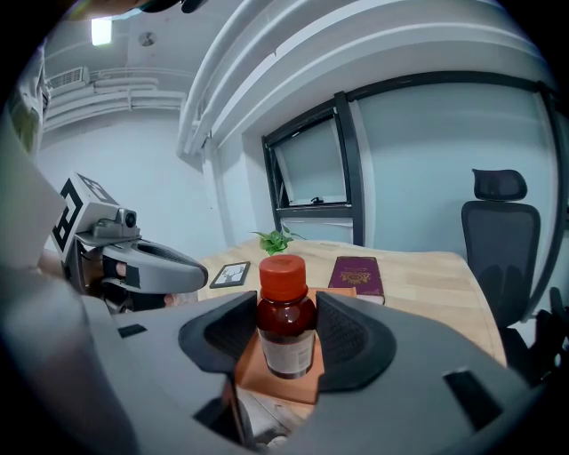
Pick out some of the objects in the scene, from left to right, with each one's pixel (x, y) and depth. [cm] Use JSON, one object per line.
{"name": "green potted plant", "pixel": [276, 242], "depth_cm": 59.1}
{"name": "maroon passport book", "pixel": [360, 273], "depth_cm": 39.7}

